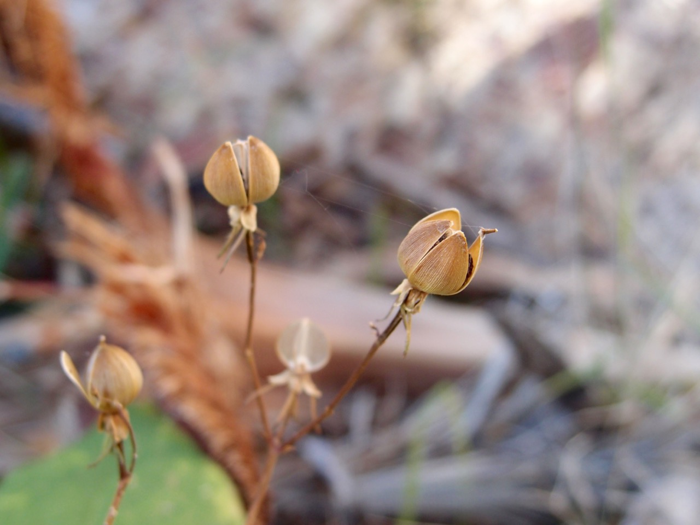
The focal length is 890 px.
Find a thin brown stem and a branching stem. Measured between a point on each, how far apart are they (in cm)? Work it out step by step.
Thin brown stem: pixel (249, 332), depth ≈ 8.0 cm
Branching stem: pixel (348, 383), depth ≈ 7.4 cm
Difference in the image plane ≈ 1.0 cm
Depth difference = 8.0 − 7.4 = 0.6 cm
Distance = √(difference in the image plane² + depth difference²) = √(1.0² + 0.6²) = 1.2 cm
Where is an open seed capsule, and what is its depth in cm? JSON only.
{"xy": [440, 254], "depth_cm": 6.6}
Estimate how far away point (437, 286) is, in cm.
6.7
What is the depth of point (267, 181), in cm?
7.0
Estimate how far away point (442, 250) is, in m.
0.07
